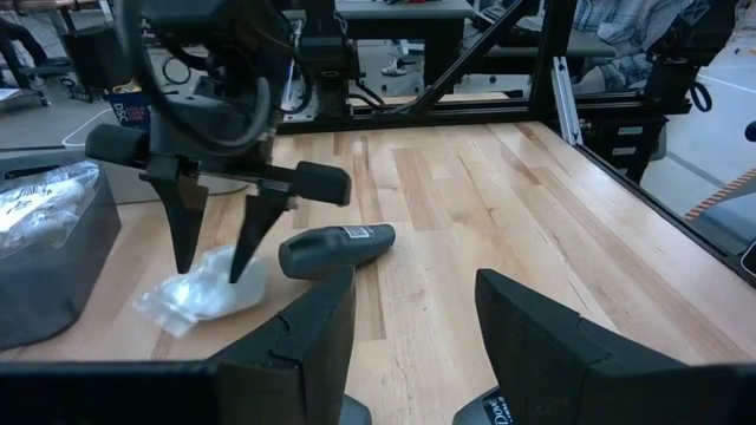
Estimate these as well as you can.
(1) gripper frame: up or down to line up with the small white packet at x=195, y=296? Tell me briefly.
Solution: You'd move down.
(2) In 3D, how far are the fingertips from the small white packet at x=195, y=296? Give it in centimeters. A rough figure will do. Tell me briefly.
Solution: Distance is 24 centimeters.
